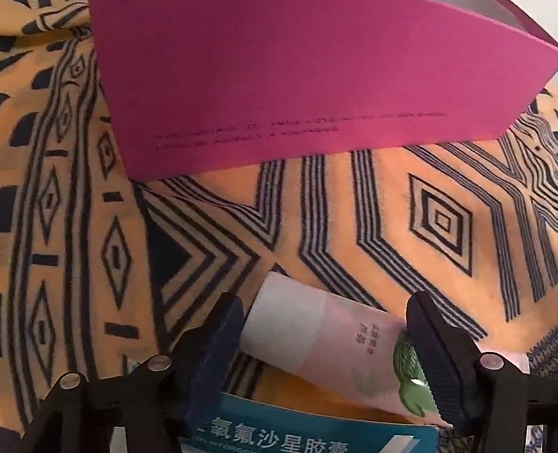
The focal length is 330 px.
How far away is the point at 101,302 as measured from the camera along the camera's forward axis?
12.7 cm

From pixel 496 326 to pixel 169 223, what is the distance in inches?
6.97

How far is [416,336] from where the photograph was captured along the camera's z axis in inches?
3.77

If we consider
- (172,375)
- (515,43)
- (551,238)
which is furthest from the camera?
(551,238)

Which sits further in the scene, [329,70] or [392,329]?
[329,70]

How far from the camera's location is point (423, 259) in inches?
6.32

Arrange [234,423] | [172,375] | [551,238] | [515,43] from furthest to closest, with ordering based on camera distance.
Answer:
1. [551,238]
2. [515,43]
3. [234,423]
4. [172,375]

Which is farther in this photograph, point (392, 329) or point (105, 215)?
point (105, 215)

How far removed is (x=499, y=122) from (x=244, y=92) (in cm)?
20.5

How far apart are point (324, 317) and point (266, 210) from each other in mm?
68

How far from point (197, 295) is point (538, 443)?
192 mm

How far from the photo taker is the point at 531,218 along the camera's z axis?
0.189m

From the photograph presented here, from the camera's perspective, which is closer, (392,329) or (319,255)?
(392,329)

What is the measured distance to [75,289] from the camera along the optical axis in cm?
12.7

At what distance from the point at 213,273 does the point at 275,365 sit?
50 mm

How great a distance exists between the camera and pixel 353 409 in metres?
0.118

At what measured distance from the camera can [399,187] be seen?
18.4cm

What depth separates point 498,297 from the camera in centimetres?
15.2

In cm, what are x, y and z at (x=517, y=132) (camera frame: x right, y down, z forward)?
(22.7, -9.1, 24.5)

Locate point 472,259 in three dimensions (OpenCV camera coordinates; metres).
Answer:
(0.110, 0.020, 0.164)

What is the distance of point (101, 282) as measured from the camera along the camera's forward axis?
0.432ft

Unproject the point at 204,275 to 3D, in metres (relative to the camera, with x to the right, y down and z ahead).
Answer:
(-0.033, 0.022, 0.142)

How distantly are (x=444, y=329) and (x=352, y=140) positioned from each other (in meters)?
0.130
